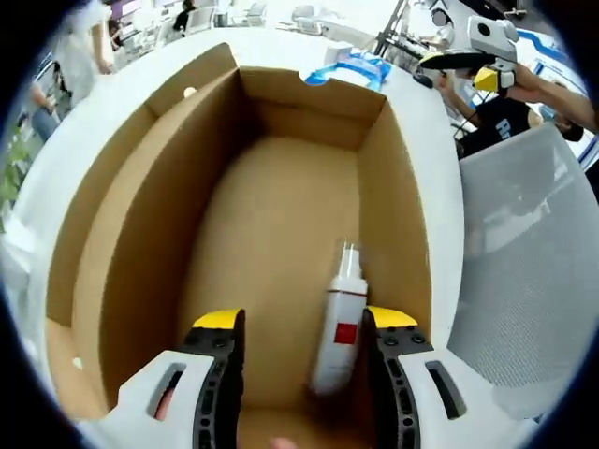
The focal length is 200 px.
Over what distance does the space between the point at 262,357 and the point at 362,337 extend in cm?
7.7

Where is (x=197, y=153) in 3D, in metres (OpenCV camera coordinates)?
(-0.084, -0.054, 0.130)

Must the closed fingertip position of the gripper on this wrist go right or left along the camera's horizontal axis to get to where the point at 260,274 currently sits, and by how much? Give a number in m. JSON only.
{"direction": "left", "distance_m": 0.034}

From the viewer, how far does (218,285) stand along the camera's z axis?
14.1cm

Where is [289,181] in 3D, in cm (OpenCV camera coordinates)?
(-1.7, -4.1, 19.4)

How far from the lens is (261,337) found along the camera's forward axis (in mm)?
131

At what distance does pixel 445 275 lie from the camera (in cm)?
18.5

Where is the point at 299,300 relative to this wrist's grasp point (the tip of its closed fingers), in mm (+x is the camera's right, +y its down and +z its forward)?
(-3, 11, 24)

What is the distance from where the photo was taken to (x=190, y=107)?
4.46 inches

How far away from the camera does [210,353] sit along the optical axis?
0.060m

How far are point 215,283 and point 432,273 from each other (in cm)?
21.7

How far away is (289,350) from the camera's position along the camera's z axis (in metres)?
0.130

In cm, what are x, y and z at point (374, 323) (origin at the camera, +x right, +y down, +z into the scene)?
(3.5, 5.1, 8.7)

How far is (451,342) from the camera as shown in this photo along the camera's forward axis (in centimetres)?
17.4

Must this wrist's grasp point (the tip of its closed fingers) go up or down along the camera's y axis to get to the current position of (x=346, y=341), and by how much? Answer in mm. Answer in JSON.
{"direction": "down", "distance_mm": 30}

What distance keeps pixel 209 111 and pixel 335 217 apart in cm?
14.6

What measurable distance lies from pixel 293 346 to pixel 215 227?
0.118 m

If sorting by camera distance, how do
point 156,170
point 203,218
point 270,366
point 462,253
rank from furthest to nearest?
point 462,253 → point 203,218 → point 270,366 → point 156,170

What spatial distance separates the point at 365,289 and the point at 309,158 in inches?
5.82

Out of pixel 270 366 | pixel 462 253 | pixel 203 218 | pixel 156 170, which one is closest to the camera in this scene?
pixel 156 170

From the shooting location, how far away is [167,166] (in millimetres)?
96

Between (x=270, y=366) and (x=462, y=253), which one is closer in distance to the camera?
(x=270, y=366)

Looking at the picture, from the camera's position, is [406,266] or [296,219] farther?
[296,219]

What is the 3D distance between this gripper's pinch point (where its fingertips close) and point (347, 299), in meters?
0.032

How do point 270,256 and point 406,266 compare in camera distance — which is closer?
point 406,266

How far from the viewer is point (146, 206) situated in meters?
0.083

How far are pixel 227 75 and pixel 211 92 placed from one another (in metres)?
0.033
